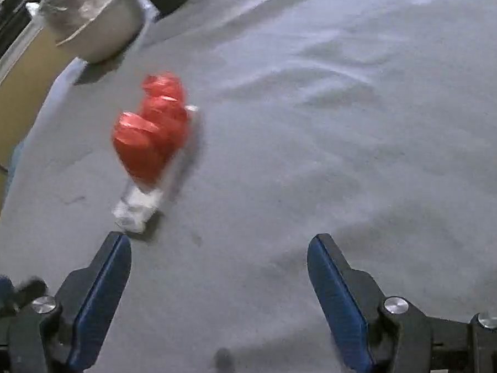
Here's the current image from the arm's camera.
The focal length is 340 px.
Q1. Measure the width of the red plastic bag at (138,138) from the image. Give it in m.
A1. Best guess: 0.047 m.

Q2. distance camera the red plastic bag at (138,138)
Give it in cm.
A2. About 25.4 cm from the camera.

